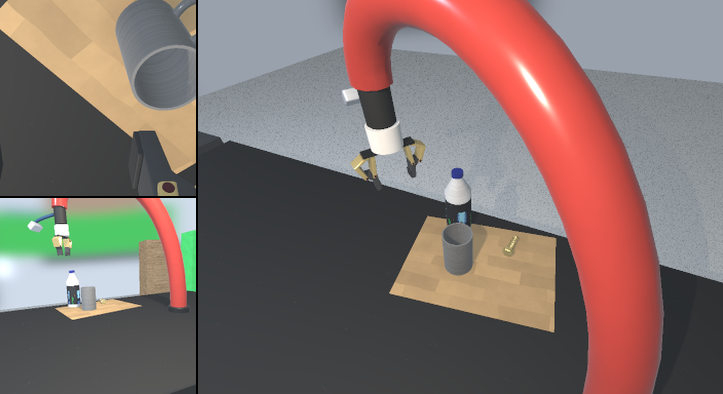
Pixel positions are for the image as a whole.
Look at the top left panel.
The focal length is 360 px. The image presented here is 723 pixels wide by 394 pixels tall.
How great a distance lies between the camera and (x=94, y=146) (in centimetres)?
53.2

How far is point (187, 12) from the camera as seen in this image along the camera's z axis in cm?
41.9

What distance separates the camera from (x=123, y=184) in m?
0.589

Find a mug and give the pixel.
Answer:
[169, 67]

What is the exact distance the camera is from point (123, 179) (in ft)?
1.908
